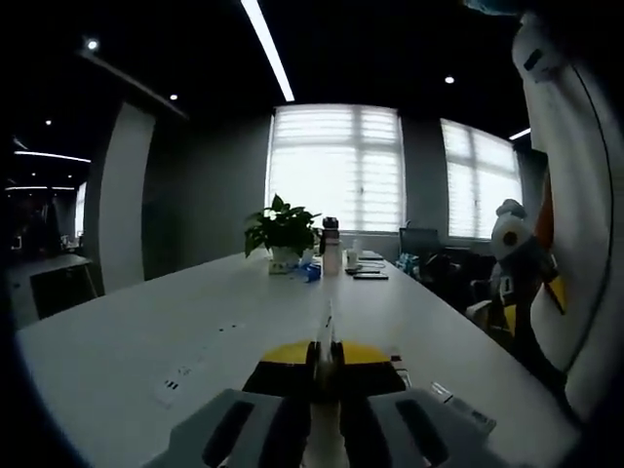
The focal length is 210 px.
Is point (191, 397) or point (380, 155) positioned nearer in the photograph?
point (191, 397)

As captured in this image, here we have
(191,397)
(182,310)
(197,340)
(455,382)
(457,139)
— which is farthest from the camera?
(457,139)

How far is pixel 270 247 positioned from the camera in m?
1.02

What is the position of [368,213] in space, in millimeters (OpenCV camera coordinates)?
(568, -420, 2445)

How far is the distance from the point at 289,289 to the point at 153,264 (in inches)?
120.42

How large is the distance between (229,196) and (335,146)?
1487 mm

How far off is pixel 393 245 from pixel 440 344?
86.10 inches

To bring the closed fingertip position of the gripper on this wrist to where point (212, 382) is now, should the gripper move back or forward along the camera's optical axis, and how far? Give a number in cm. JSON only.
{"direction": "forward", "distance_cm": 10.5}

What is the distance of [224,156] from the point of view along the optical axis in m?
2.35

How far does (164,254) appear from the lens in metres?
2.44

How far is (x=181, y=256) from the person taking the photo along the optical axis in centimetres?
244.6

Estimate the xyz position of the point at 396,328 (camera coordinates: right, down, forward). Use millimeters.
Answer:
(174, 187, 431)

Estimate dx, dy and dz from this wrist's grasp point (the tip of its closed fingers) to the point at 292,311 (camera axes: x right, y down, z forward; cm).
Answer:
(-7.4, 12.1, 40.9)

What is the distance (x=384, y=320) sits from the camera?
475 mm

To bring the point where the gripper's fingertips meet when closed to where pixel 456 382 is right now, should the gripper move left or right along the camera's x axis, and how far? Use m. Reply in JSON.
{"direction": "right", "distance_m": 0.214}

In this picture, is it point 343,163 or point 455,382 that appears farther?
point 343,163

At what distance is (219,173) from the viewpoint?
236.3cm

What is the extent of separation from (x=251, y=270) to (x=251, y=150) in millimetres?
1987

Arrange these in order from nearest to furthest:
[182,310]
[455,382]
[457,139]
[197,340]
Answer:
[455,382] < [197,340] < [182,310] < [457,139]

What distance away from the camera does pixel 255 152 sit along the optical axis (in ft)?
7.70

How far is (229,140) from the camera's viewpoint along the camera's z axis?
2.33 m

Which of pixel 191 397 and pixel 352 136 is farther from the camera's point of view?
pixel 352 136

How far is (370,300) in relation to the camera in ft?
2.02

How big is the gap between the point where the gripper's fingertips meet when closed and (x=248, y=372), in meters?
0.24

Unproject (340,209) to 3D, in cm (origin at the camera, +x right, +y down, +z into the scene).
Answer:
(23.4, -46.3, 245.3)

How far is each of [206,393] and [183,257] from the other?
2.87 metres

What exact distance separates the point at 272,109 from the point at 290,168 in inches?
36.49
